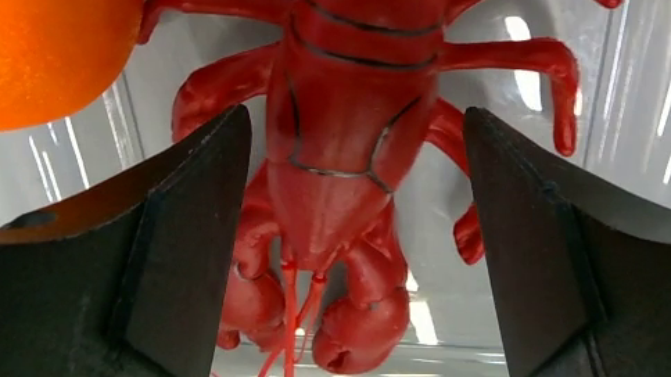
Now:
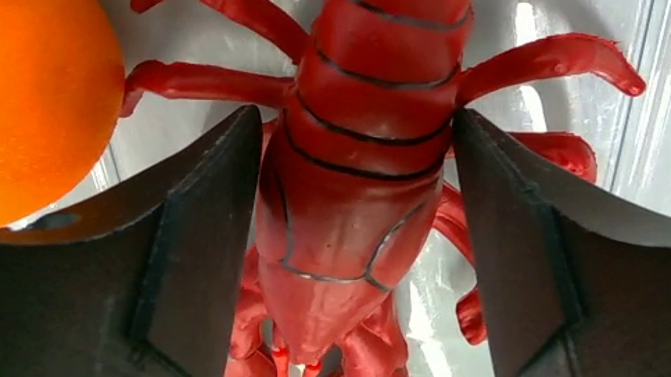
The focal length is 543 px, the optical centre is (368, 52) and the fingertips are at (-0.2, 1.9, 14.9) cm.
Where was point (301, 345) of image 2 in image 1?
[308, 248]
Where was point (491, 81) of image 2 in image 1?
out of view
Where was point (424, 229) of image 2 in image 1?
[421, 127]
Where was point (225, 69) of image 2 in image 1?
out of view
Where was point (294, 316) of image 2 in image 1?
[302, 215]
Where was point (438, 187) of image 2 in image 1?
[434, 94]
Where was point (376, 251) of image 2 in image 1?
[376, 144]
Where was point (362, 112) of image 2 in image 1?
[363, 3]
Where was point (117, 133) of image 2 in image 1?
[132, 61]
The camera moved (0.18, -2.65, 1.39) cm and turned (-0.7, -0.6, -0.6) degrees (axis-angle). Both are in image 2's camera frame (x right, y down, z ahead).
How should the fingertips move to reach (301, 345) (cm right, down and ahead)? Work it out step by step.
Match in image 1: (308, 248)
Lens distortion: small
Without the rotation = (308, 248) rotated by (0.7, 0.6, 0.6) degrees = (312, 240)
Parallax in y = 240 - 345 = -105 px
Pixels from centre = 240 - 52 = 188 px
Depth = (focal length * move down - pixels from centre * move ahead) / parallax = (543 * (-2.65) - 188 * 1.39) / (-105) = (-1438.95 - 261.32) / (-105) = -1700.27 / (-105) = 16.2 cm
Right of the camera: about -2.0 cm
Down from the camera: about 8.9 cm
From the fingertips = (right, down, depth) - fingertips = (-2.0, 8.9, 16.2) - (-0.2, 1.9, 14.9) = (-1.8, 7.0, 1.3) cm
Is that point where the fingertips would close? no
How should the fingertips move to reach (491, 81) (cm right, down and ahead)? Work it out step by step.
Match in image 1: out of view, so can't triangulate
Depth by eye: about 13.9 cm
Right of the camera = (x - centre x) * depth / focal length = (491 - 368) * 13.9 / 543 = 3.1 cm
Down from the camera = (y - centre y) * depth / focal length = (81 - 52) * 13.9 / 543 = 0.7 cm
From the fingertips = (right, down, depth) - fingertips = (3.1, 0.7, 13.9) - (-0.2, 1.9, 14.9) = (3.3, -1.2, -1.0) cm
Is that point where the fingertips would close? maybe
